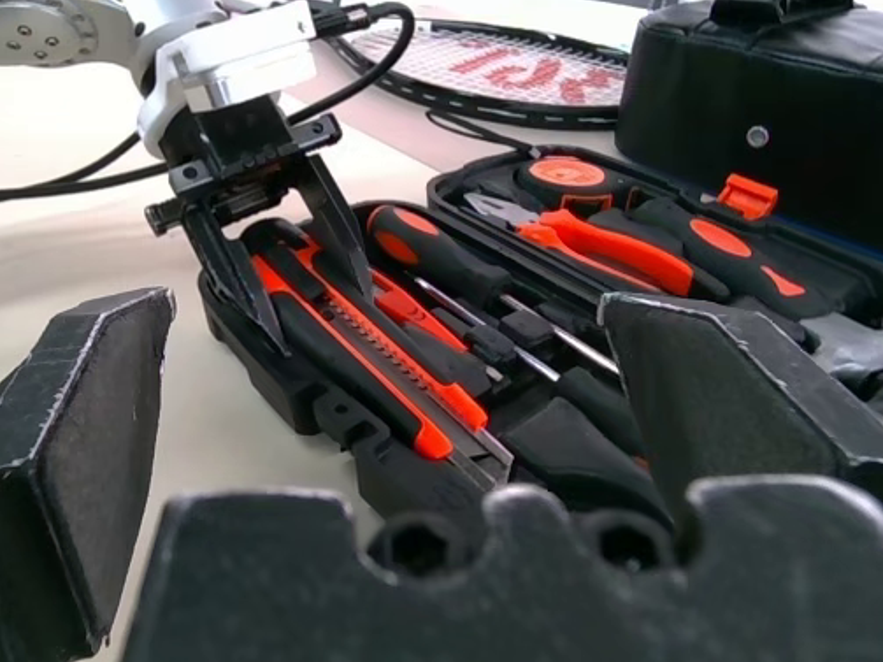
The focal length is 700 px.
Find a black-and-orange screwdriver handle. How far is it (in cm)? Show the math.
Location: (711, 246)
Edges: (643, 205), (816, 315)
Span in pixels = √((816 - 643)² + (315 - 205)²) = 205 px
Real span ≈ 10.8 cm
Depth = focal length · real span / span in pixels = 700 · 10.8 / 205 = 36.9 cm
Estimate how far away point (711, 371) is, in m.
0.074
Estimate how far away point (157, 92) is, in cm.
27.5
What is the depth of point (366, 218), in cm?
38.1
